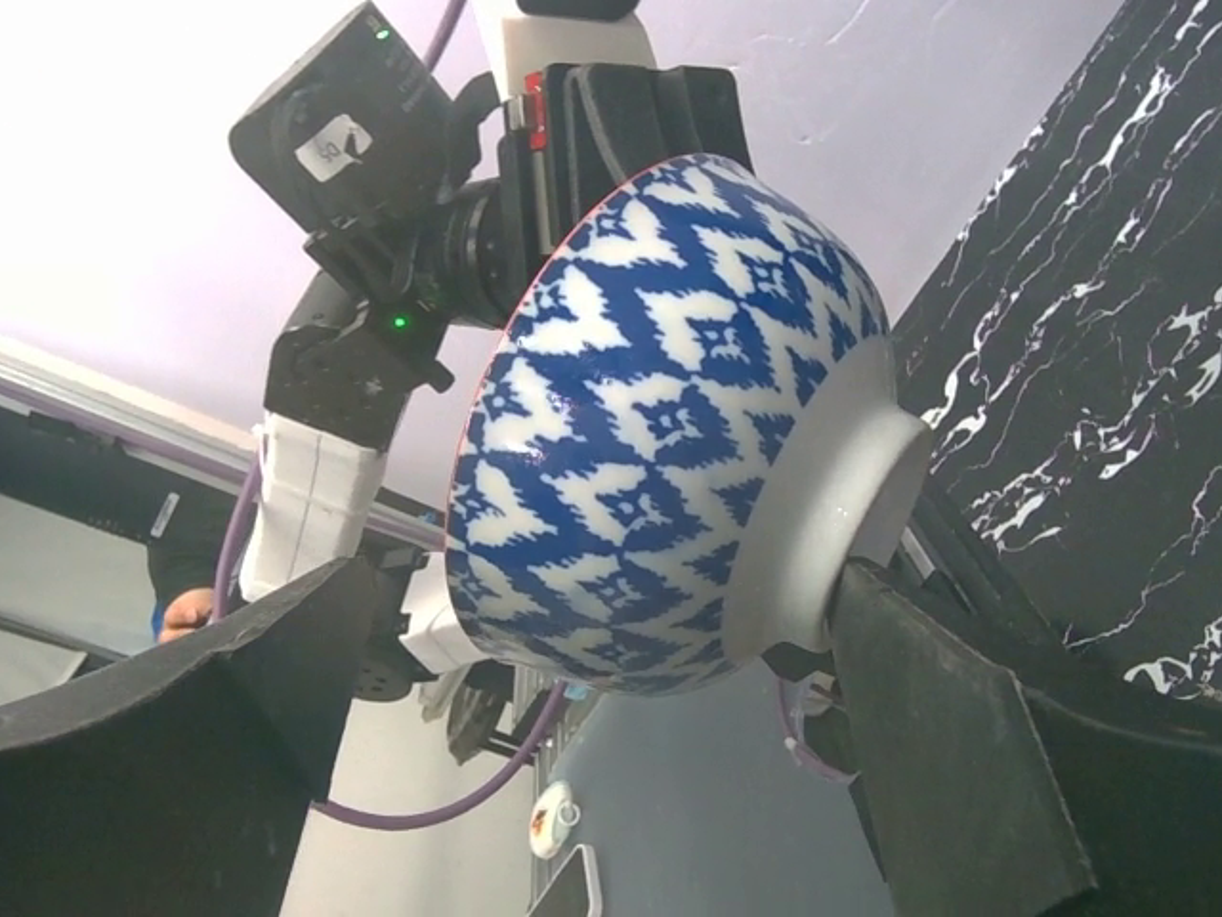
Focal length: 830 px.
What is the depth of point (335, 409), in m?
0.35
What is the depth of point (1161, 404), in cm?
40.8
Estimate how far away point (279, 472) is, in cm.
39.6
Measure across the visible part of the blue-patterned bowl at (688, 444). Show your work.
Actual span ≈ 9.4 cm
Opposite edges: (596, 686), (795, 208)
Span in pixels = √((795 - 596)² + (686 - 208)²) = 518 px
